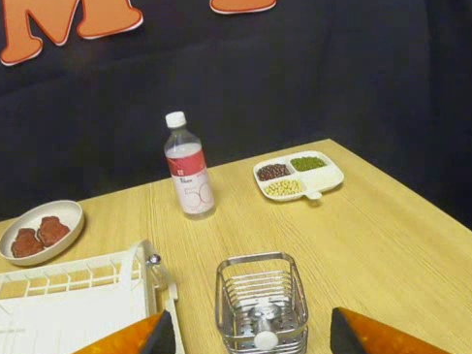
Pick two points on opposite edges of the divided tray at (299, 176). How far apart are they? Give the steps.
Physical span ~ 14.6 cm
Edge pixels: (258, 185), (340, 169)
Span in the image = sqrt((340 - 258)**2 + (185 - 169)**2) = 84 px
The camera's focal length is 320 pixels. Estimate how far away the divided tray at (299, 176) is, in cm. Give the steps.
Distance from the camera = focal length * physical span / span in the image = 320 * 14.6 / 84 = 55.6 cm
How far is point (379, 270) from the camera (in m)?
0.34
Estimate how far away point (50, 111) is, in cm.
59.5
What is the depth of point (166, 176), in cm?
74.2
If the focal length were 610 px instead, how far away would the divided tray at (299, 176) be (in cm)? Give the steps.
Distance from the camera = focal length * physical span / span in the image = 610 * 14.6 / 84 = 106.0 cm
